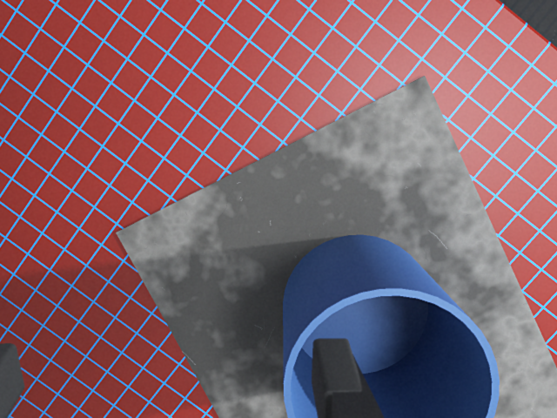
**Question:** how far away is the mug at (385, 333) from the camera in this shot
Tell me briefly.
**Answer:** The depth is 31.5 centimeters.

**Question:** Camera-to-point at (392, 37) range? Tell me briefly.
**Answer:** Roughly 29.2 centimeters from the viewpoint.

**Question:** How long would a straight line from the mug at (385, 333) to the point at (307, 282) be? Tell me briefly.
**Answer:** My estimate is 8.1 centimeters.

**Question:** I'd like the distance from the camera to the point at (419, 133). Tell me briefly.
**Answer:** Close to 29.9 centimeters.

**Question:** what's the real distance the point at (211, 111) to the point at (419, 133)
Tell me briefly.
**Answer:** roughly 11.8 centimeters

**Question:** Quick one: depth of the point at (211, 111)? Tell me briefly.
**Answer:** About 29.9 centimeters.

